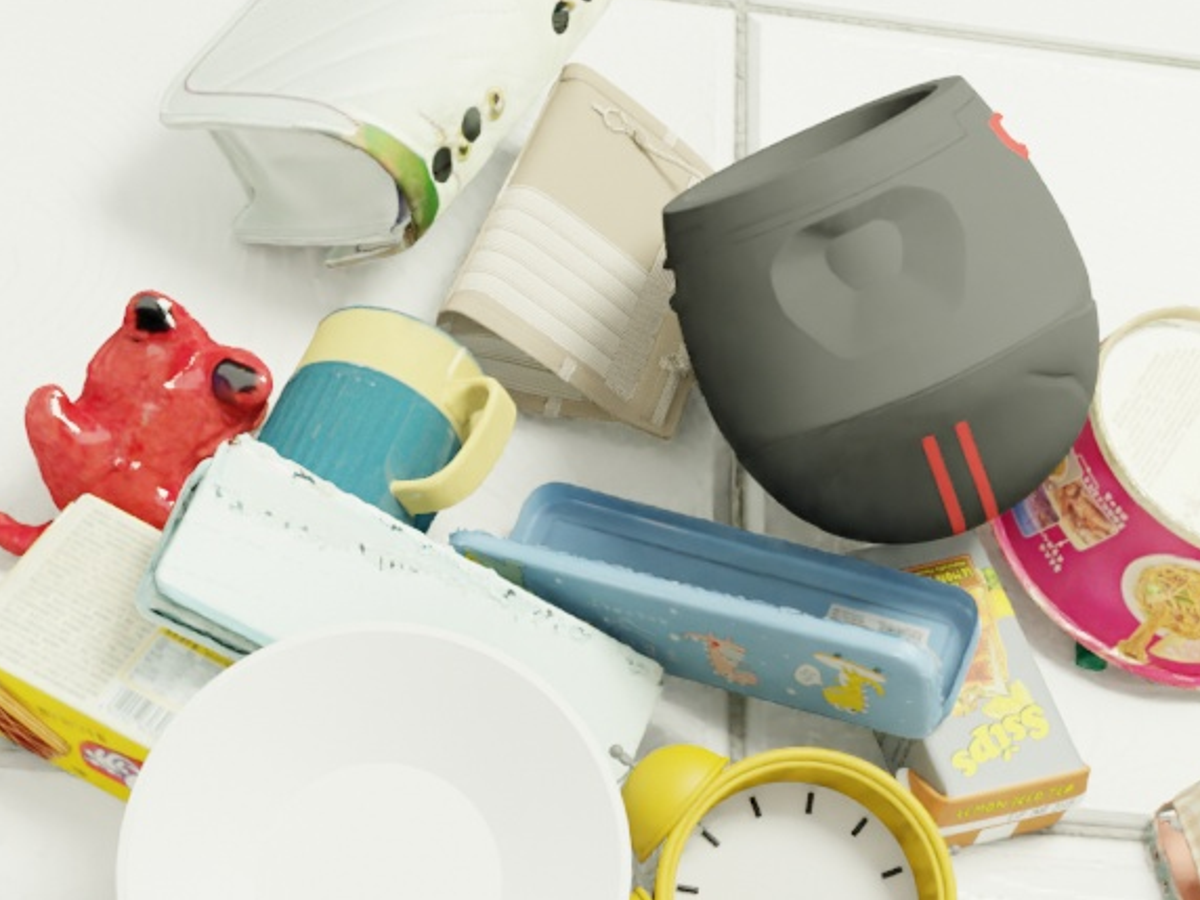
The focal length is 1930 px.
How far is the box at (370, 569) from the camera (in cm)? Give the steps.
Endpoints: (173, 512), (640, 748)
Physical size ≈ 20.0 cm
Size in the image = √((640 − 173)² + (748 − 512)²) = 523 px
Depth = focal length × physical size / size in the image = 1930 × 20.0 / 523 = 73.8 cm
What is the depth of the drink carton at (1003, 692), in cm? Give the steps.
Endpoints: (887, 550), (1019, 835)
Physical size ≈ 13.2 cm
Size in the image = √((1019 − 887)² + (835 − 550)²) = 314 px
Depth = focal length × physical size / size in the image = 1930 × 13.2 / 314 = 81.1 cm
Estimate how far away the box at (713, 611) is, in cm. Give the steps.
Endpoints: (454, 534), (965, 675)
Physical size ≈ 21.4 cm
Size in the image = √((965 − 454)² + (675 − 534)²) = 530 px
Depth = focal length × physical size / size in the image = 1930 × 21.4 / 530 = 77.9 cm
